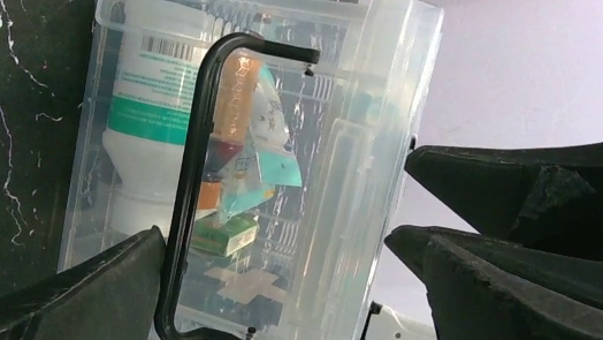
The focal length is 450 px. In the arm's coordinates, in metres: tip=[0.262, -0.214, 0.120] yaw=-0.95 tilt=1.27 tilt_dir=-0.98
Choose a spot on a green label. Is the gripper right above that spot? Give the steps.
Green label: at (134, 118)
Going straight down, the gripper lands at: (292, 242)
Gap right in the image ~ 0.035 m (measured parallel to the ground, though from here the point appears left of the landing spot)
Gap up in the image ~ 0.002 m
Image right, in the arm's axes = (cos(yaw), sin(yaw)) = (cos(-0.95), sin(-0.95)) = (0.582, -0.813)
Image up, in the arm's axes = (-sin(yaw), cos(yaw)) = (0.813, 0.582)
Move = gap right * image right + gap up * image up = 0.035 * (0.582, -0.813) + 0.002 * (0.813, 0.582) = (0.022, -0.027) m
New position = tip + move = (0.262, -0.214) + (0.022, -0.027) = (0.284, -0.241) m
Distance to move = sqrt(0.022**2 + (-0.027)**2) = 0.035 m
Lined up (within 0.02 m)? 0.035 >= 0.02, so no
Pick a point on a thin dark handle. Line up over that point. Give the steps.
Thin dark handle: at (210, 72)
Going straight down, the gripper lands at: (292, 242)
Gap right in the image ~ 0.015 m (measured parallel to the ground, though from here the point appears left of the landing spot)
Gap up in the image ~ 0.052 m
Image right, in the arm's axes = (cos(yaw), sin(yaw)) = (cos(-0.95), sin(-0.95)) = (0.582, -0.813)
Image up, in the arm's axes = (-sin(yaw), cos(yaw)) = (0.813, 0.582)
Move = gap right * image right + gap up * image up = 0.015 * (0.582, -0.813) + 0.052 * (0.813, 0.582) = (0.051, 0.018) m
New position = tip + move = (0.262, -0.214) + (0.051, 0.018) = (0.313, -0.196) m
Distance to move = sqrt(0.051**2 + 0.018**2) = 0.054 m
Lined up before moving (within 0.02 m)? 0.054 >= 0.02, so no
